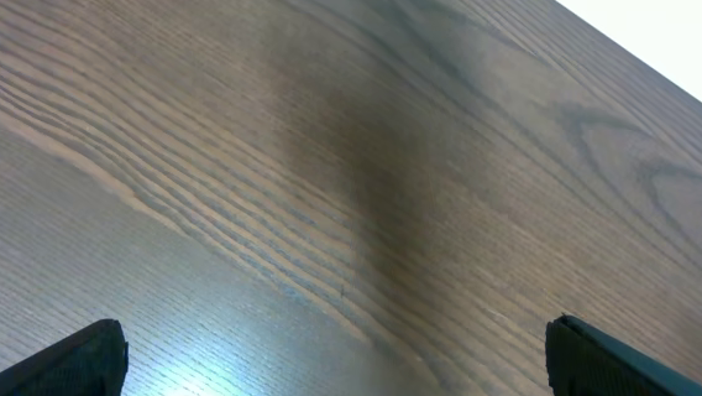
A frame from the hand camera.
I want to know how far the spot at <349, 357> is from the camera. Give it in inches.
11.6 in.
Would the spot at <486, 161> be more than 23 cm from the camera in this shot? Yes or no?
Yes.
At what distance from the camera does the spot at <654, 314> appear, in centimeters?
I'd estimate 34.9 cm.
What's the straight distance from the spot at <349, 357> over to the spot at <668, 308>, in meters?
The distance is about 0.290 m.
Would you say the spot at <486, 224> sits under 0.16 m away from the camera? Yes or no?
No.
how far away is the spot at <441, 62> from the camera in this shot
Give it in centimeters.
That's 34.4 cm.
